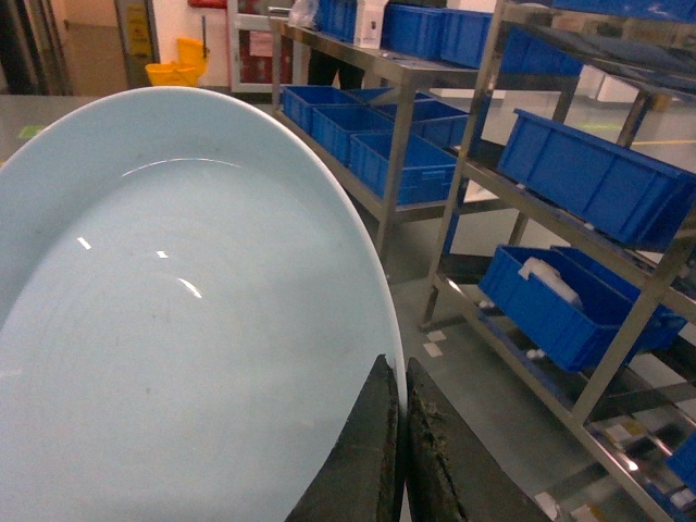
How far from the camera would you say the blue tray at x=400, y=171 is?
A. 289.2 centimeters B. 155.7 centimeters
B. 155.7 centimeters
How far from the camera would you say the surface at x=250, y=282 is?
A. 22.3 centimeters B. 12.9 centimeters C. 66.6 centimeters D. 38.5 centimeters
B. 12.9 centimeters
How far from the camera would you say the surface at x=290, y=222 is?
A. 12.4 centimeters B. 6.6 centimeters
A. 12.4 centimeters
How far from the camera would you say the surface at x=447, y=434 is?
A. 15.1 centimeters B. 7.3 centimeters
B. 7.3 centimeters
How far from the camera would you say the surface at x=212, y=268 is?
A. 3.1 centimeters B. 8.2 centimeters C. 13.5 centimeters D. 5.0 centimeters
C. 13.5 centimeters
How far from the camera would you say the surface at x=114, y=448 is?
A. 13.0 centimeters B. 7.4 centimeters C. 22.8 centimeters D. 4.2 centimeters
A. 13.0 centimeters
